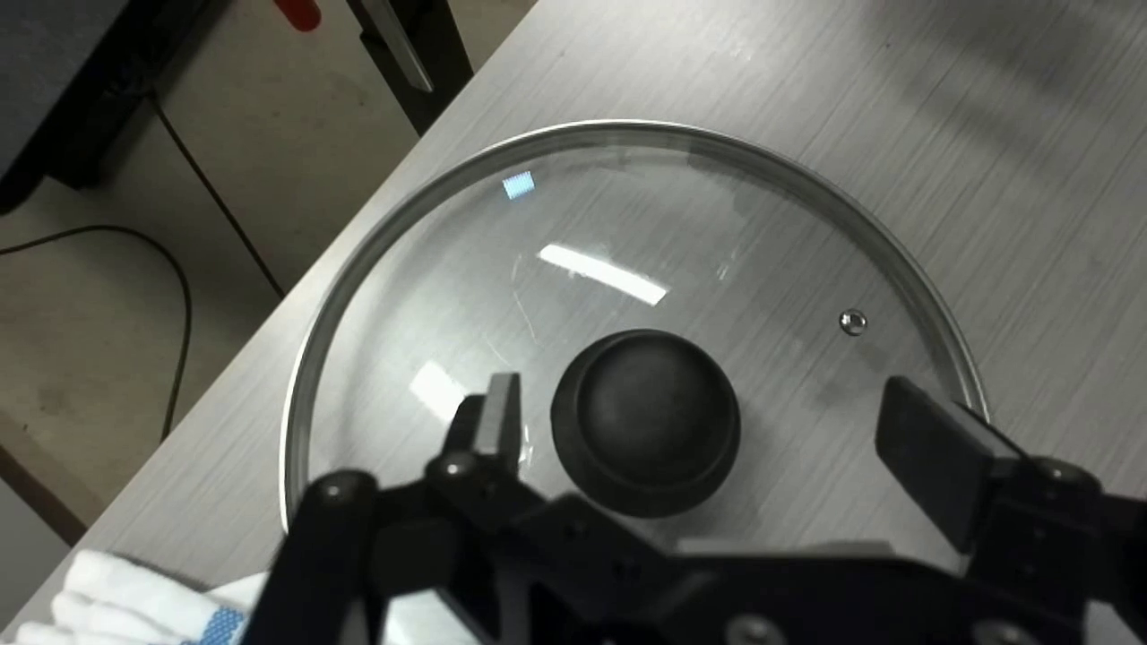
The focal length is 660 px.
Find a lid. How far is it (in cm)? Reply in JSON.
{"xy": [631, 262], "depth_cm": 26.3}
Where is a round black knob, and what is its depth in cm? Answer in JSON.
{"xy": [642, 413], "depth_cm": 16.3}
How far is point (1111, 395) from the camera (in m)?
0.24
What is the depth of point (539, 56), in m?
0.28
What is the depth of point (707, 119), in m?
0.27
